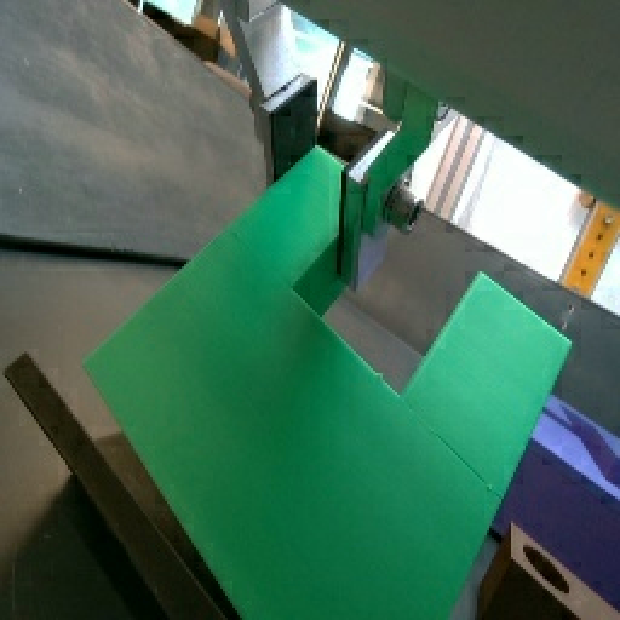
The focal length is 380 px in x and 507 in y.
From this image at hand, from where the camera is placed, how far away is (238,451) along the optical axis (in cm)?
9.6

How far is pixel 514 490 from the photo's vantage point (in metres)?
0.23

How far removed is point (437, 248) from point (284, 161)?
1.494ft

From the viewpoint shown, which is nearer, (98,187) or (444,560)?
(444,560)

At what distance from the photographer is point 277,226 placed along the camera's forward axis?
0.13 meters

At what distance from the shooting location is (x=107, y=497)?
0.09 meters

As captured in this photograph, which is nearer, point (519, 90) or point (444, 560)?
point (519, 90)

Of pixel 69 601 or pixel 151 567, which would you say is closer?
pixel 151 567

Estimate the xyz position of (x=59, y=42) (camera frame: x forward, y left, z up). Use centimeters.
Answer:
(28.7, 18.7, 15.4)

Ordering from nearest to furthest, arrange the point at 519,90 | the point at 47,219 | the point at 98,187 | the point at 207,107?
the point at 519,90 < the point at 47,219 < the point at 98,187 < the point at 207,107

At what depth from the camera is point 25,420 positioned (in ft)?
0.46

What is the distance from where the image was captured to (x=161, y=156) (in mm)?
355

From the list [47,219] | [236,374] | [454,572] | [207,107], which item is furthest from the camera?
[207,107]

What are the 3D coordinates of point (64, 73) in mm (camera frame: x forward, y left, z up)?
(284, 181, 134)

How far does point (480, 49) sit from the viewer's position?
63 mm

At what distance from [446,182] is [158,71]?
0.49m

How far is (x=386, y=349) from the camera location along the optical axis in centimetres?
47.8

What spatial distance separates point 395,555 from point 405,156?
0.265 feet

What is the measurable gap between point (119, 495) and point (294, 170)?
3.83 inches

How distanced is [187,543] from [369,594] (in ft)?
0.21

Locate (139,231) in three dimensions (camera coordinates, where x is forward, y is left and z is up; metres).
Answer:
(0.309, 0.135, 0.048)

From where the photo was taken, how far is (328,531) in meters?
0.09

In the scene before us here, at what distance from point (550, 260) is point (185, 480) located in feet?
2.30
